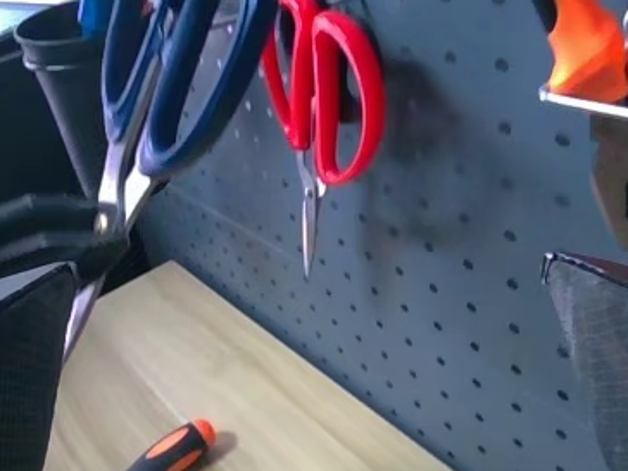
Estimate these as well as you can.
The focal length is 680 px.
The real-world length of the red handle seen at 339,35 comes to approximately 7 cm.
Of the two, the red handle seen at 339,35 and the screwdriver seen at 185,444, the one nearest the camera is the red handle.
